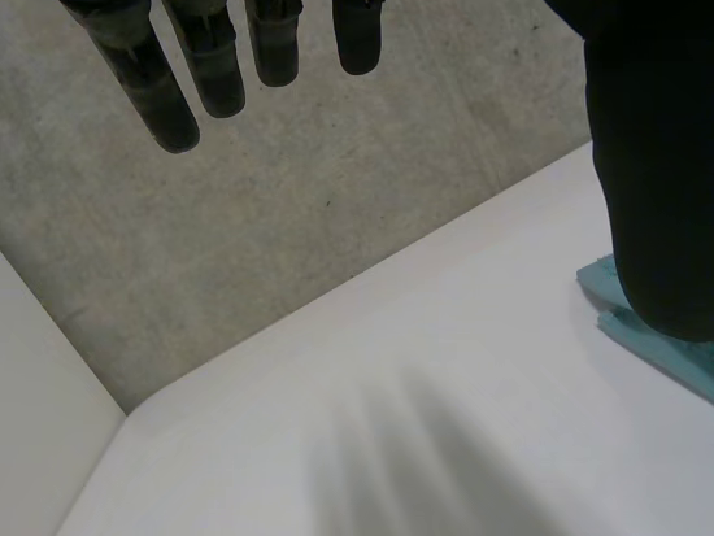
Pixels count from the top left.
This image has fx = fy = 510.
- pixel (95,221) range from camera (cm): 61.3
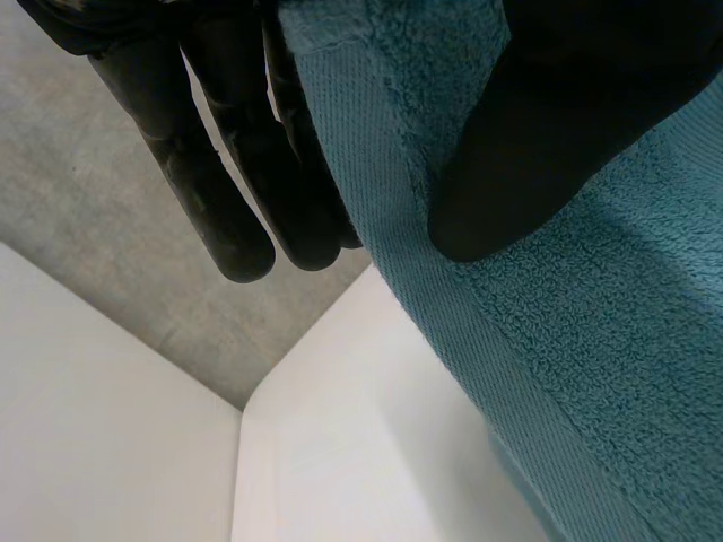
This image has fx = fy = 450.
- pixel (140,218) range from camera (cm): 54.0
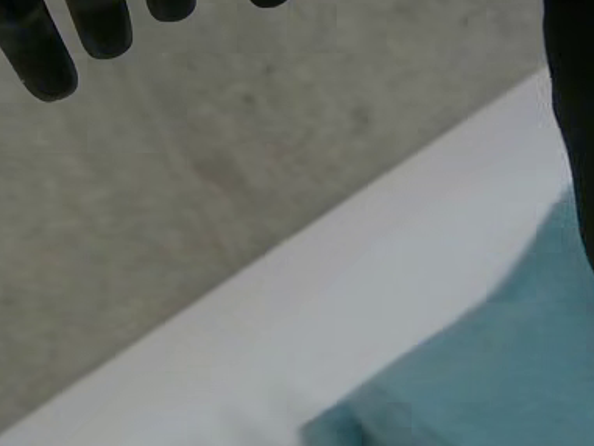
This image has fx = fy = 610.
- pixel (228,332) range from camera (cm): 50.8
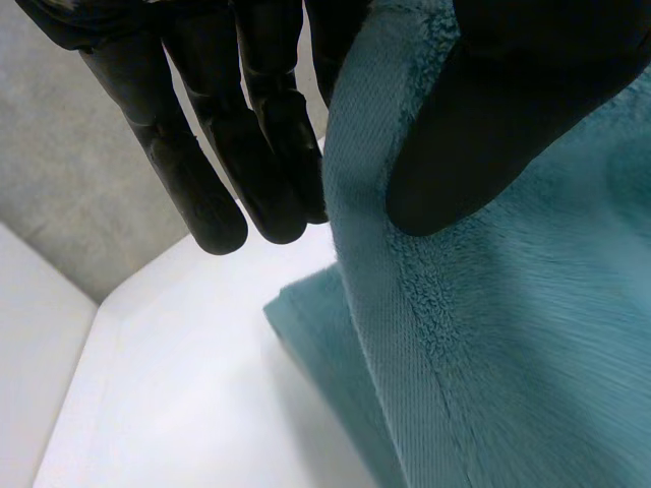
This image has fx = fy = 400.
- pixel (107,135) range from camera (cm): 56.7
